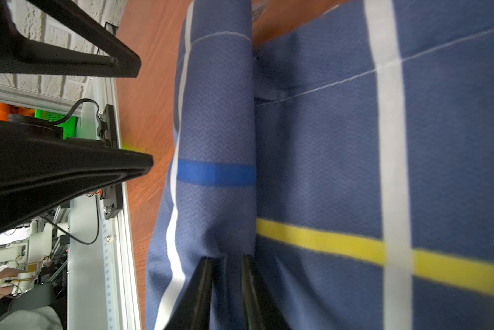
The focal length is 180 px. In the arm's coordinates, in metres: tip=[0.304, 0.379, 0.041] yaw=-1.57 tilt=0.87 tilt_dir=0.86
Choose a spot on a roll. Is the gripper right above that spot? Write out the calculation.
Roll: at (215, 128)
Where the gripper would land: (231, 269)
Offset right in the image ≈ 0.002 m
Offset up in the image ≈ 0.066 m
Image right, in the arm's axes = (cos(yaw), sin(yaw)) = (cos(-1.57), sin(-1.57)) = (0.001, -1.000)
Image up, in the arm's axes = (-sin(yaw), cos(yaw)) = (1.000, 0.001)
Move = offset right · image right + offset up · image up = 0.002 · (0.001, -1.000) + 0.066 · (1.000, 0.001) = (0.066, -0.002) m
Goal = tip + move = (0.304, 0.379) + (0.066, -0.002) = (0.370, 0.377) m
Length of the move = √(0.066² + (-0.002)²) = 0.066 m
Lined up (within 0.02 m)? 0.066 ≥ 0.02, so no
